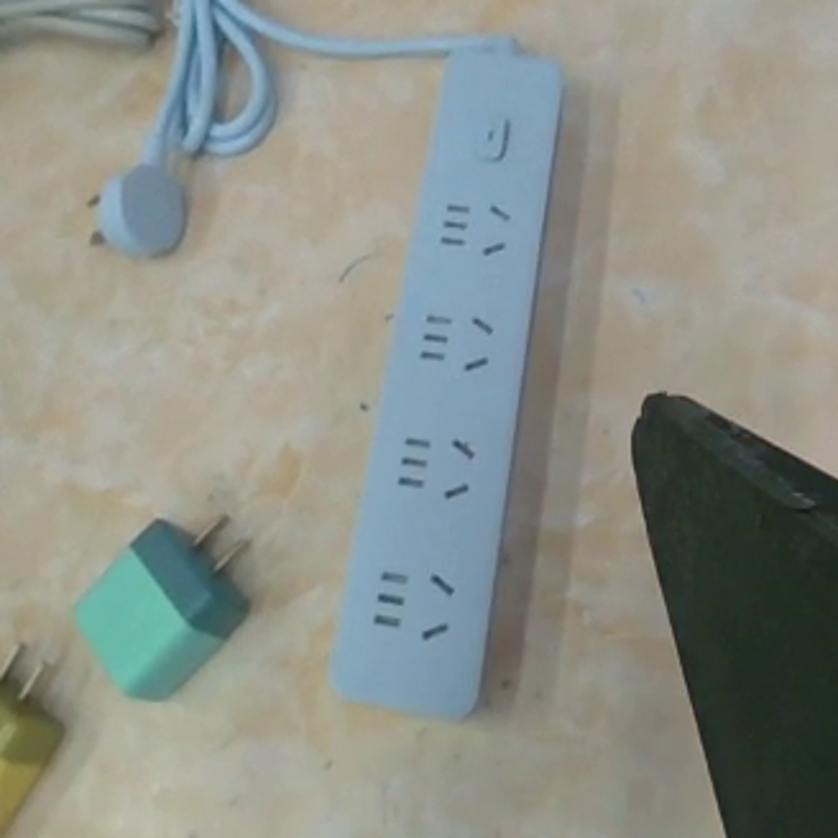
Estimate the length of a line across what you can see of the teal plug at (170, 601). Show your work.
Real size ~ 4.5 cm
Opposite edges: (123, 554), (219, 650)
Size in the image = sqrt((219 - 123)**2 + (650 - 554)**2) = 136 px
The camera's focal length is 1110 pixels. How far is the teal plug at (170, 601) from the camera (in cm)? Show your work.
Distance = focal length * real size / size in the image = 1110 * 4.5 / 136 = 36.7 cm
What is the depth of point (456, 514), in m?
0.335
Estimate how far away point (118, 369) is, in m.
0.448
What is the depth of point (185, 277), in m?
0.457
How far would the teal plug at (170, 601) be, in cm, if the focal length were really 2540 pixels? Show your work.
Distance = focal length * real size / size in the image = 2540 * 4.5 / 136 = 84.0 cm
